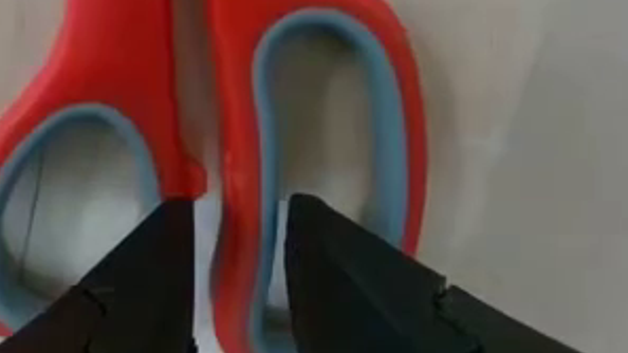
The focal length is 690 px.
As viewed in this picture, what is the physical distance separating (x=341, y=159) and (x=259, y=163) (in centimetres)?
1.6

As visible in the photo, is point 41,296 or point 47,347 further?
point 41,296

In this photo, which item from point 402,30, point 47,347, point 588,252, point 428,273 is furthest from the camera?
point 588,252

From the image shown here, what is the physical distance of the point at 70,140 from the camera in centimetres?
9.9

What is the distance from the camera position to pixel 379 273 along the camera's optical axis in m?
0.08

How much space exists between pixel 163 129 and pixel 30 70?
0.02 metres

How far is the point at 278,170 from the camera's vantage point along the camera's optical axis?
0.10 meters

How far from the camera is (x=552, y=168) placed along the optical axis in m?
0.12

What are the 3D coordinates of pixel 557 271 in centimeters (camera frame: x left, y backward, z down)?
(-4.1, -12.9, 1.6)

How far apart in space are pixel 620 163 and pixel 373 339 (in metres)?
0.07

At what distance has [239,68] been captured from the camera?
9.3 cm

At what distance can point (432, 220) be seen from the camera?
0.395ft

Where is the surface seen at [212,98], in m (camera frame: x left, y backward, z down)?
(0.015, -0.101, -0.012)

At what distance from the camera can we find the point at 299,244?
0.09 metres

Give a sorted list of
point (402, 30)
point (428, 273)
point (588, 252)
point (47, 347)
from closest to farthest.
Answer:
1. point (47, 347)
2. point (428, 273)
3. point (402, 30)
4. point (588, 252)

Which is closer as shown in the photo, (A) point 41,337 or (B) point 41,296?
(A) point 41,337

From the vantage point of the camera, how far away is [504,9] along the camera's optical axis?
108 mm

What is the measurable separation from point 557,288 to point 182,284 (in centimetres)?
7.7

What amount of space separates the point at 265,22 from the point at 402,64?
0.86 inches

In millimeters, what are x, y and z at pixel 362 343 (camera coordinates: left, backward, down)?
(-5, -75, 17)

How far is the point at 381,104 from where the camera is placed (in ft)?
0.34

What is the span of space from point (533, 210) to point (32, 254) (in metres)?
0.08

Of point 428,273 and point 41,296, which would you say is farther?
point 41,296
